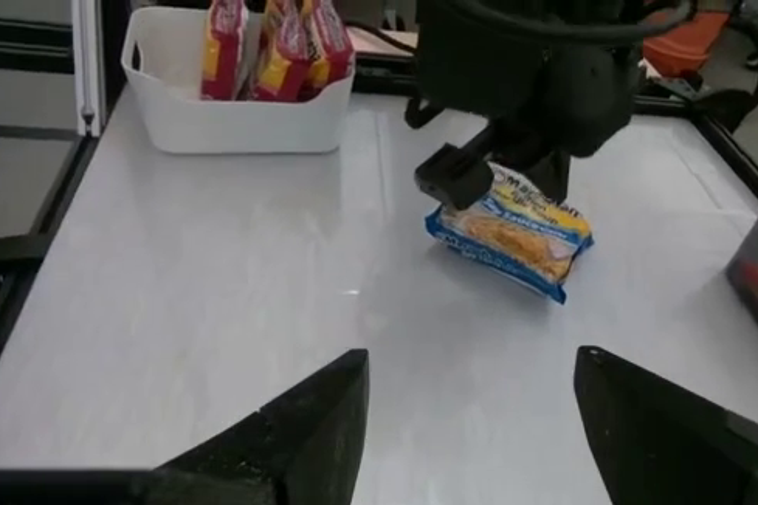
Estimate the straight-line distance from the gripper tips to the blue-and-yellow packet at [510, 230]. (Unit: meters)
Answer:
0.312 meters
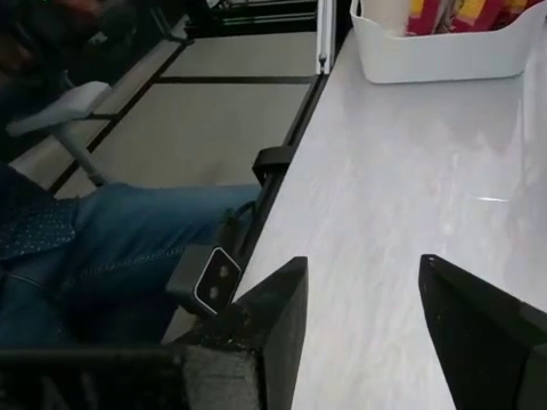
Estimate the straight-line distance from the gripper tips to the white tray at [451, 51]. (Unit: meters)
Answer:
0.342 meters
